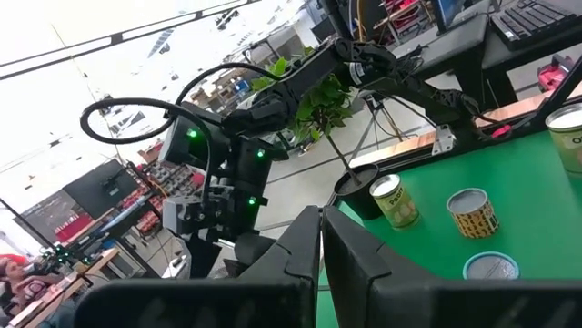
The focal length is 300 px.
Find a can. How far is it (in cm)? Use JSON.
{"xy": [388, 192], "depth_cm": 59.3}
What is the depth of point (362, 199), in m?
0.686
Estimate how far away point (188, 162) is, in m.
0.332
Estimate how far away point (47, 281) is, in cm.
255.1
